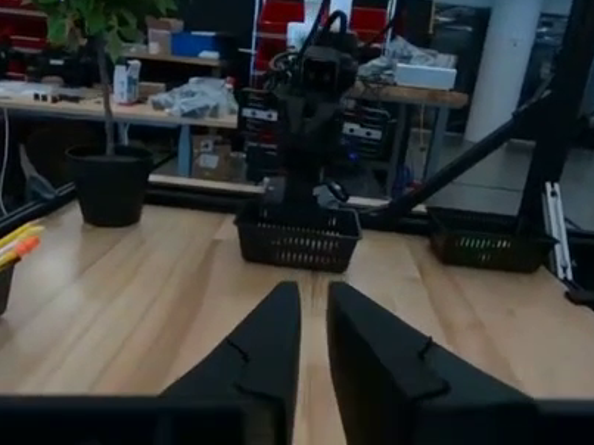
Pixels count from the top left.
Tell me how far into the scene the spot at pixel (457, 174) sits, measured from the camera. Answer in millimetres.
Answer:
Roughly 749 millimetres
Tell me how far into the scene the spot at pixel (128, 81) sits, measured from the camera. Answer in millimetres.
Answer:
Roughly 2589 millimetres
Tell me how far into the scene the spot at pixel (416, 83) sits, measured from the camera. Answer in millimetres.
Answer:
Roughly 2456 millimetres
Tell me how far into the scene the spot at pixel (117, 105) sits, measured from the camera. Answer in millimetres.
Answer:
Roughly 2497 millimetres
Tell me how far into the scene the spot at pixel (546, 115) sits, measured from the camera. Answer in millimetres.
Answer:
Roughly 705 millimetres
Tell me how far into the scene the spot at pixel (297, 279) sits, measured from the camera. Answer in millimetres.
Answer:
Roughly 574 millimetres
